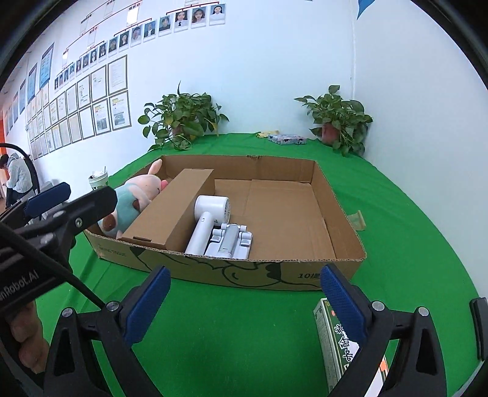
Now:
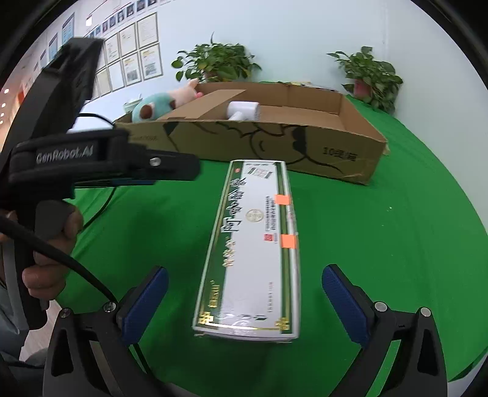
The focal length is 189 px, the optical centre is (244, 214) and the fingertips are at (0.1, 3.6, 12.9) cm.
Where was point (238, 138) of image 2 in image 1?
[210, 269]
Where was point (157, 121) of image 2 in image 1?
[123, 242]
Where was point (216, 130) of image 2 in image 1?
[186, 262]
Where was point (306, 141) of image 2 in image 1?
[281, 271]
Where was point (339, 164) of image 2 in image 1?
[314, 282]
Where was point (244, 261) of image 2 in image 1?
out of view
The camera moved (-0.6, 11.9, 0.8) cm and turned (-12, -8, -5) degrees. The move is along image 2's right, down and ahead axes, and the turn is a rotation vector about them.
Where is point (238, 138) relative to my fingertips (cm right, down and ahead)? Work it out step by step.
Same point in image 1: (210, 269)
Lens distortion: too large to triangulate
Estimated depth ≈ 23.5 cm
Right of the camera ≈ -0.8 cm
Down from the camera ≈ -10.0 cm
From the fingertips = (right, down, depth) - fingertips = (-0.8, -10.0, 23.5) - (0.1, 3.6, 12.9) = (-0.9, -13.6, 10.6) cm
Between the fingers? no
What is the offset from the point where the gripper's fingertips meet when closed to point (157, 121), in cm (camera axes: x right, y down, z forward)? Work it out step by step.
Same point in image 1: (123, 242)
Lens distortion: too large to triangulate
Estimated depth ≈ 24.0 cm
Right of the camera ≈ -13.2 cm
Down from the camera ≈ -14.2 cm
From the fingertips = (right, down, depth) - fingertips = (-13.2, -14.2, 24.0) - (0.1, 3.6, 12.9) = (-13.3, -17.8, 11.1) cm
Between the fingers? no
